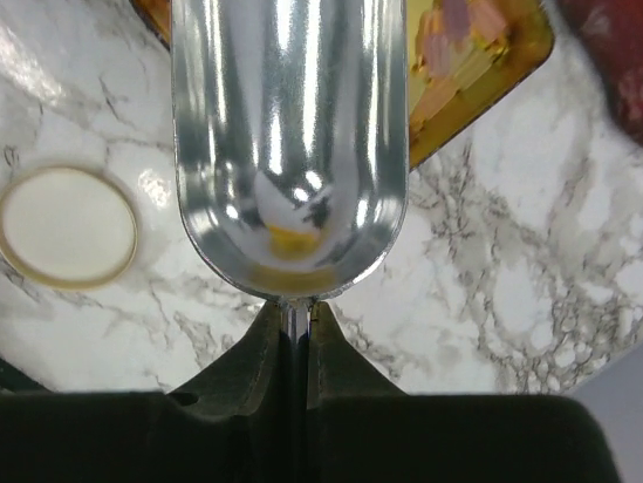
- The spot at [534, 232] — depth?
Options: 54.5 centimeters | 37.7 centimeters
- 37.7 centimeters
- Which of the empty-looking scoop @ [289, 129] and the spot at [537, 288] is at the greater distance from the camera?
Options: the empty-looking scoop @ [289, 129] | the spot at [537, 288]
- the spot at [537, 288]
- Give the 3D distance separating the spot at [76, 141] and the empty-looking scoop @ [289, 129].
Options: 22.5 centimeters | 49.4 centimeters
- 22.5 centimeters
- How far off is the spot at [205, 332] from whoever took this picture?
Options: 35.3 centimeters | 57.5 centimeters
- 35.3 centimeters
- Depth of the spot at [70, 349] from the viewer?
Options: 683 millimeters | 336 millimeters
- 336 millimeters
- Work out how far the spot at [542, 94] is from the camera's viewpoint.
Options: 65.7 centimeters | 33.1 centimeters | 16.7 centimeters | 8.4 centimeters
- 33.1 centimeters
